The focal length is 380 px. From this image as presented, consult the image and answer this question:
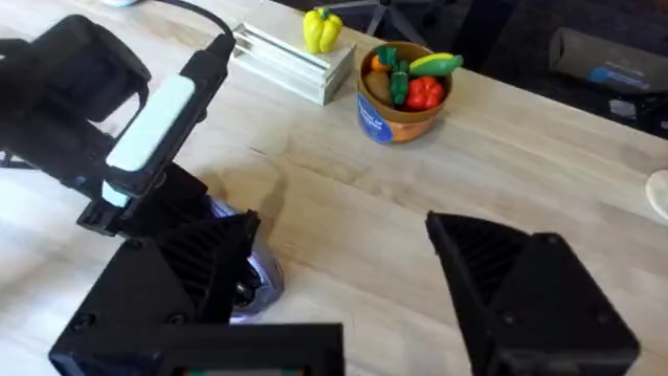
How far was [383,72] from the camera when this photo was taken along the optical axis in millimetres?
548

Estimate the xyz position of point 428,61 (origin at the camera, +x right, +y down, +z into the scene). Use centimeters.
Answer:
(13.5, -18.1, 54.3)

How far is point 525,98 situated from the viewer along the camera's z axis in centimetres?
67.6

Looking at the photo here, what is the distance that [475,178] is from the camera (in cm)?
59.2

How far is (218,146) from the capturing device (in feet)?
1.91

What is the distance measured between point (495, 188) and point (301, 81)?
1.167 ft

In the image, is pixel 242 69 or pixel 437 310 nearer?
pixel 437 310

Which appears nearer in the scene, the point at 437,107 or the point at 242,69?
the point at 437,107

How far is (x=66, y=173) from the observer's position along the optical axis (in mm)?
315

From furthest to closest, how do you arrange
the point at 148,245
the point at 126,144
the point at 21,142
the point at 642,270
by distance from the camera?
1. the point at 642,270
2. the point at 21,142
3. the point at 126,144
4. the point at 148,245

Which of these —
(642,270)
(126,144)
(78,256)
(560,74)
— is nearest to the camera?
(126,144)

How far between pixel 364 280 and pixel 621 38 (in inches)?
95.08

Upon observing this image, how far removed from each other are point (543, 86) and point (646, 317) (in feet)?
5.39

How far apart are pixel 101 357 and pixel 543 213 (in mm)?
607

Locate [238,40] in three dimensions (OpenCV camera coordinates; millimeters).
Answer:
(-156, -241, 624)

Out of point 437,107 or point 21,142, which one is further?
point 437,107

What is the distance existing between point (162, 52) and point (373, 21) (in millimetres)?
1221

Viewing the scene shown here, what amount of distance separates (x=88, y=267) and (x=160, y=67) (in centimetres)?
33.8

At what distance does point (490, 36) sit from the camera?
1.45 metres

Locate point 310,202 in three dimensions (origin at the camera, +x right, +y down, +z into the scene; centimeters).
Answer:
(-3.4, 2.1, 55.2)

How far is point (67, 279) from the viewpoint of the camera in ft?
1.58

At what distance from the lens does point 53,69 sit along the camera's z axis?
27.4cm

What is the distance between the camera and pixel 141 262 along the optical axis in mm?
134
